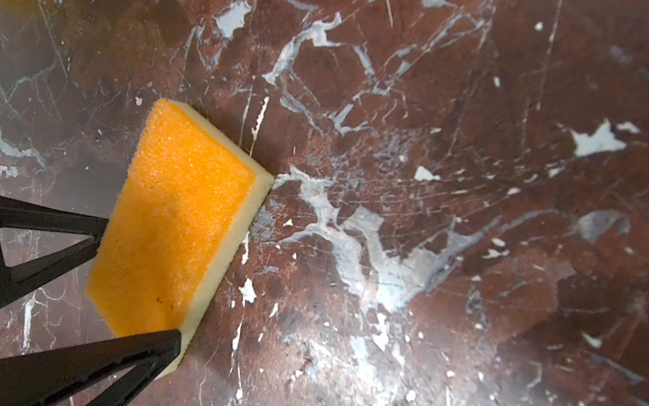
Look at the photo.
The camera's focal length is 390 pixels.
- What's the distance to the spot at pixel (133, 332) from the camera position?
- Approximately 194 millimeters.
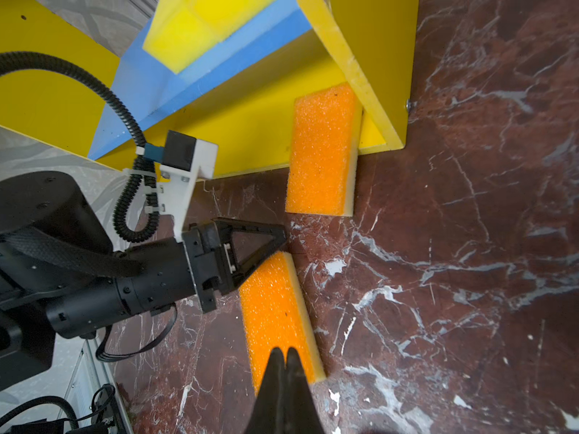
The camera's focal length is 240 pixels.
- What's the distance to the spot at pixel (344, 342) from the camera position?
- Approximately 208 millimeters.
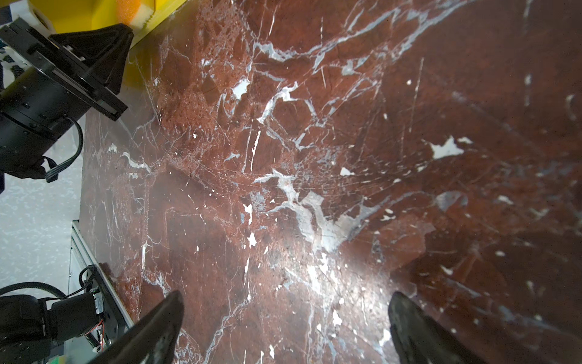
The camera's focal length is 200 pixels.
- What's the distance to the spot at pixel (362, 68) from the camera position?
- Approximately 122 millimeters.
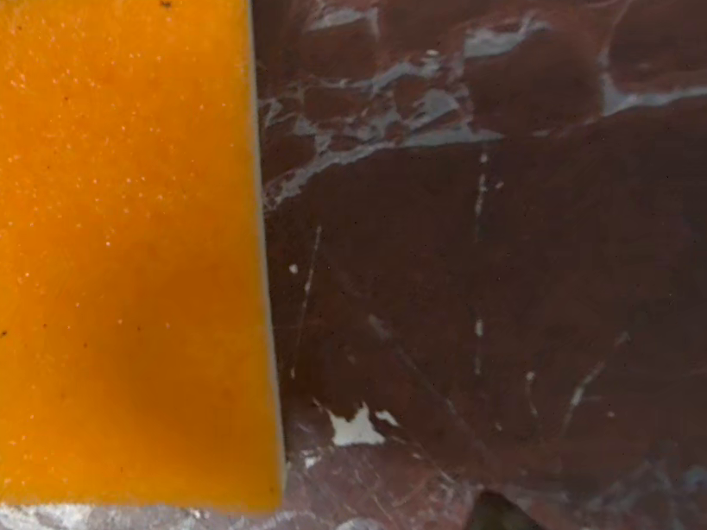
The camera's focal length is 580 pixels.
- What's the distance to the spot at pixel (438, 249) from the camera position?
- Approximately 151 millimeters.
